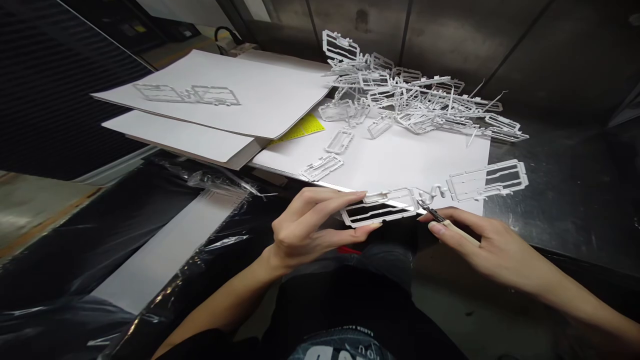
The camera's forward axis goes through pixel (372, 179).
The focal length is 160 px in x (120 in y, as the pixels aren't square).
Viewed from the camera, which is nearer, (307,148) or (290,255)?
(290,255)

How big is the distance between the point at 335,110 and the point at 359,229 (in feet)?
1.282

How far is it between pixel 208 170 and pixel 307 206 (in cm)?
48.6

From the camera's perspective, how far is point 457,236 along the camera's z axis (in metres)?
0.161

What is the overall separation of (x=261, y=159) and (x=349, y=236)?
1.022 ft

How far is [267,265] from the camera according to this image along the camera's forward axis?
0.190 m

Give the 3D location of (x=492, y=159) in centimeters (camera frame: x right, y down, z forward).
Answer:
(28.2, -6.3, 37.2)

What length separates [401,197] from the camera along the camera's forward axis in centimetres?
18.0

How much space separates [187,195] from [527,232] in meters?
1.058

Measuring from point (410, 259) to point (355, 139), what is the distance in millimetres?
483

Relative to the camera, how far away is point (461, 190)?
18.1 centimetres

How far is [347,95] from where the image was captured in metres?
0.473

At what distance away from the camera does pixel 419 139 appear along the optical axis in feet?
1.266

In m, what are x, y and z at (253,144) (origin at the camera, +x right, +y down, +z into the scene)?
(-0.254, -0.100, 0.340)

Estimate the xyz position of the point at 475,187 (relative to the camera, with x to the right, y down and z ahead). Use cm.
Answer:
(11.9, 1.1, 18.2)

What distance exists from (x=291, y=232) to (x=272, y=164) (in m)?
0.268

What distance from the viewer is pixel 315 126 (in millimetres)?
401

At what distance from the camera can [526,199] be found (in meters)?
0.324

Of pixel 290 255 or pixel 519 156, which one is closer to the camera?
pixel 290 255

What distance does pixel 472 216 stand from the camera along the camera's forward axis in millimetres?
182
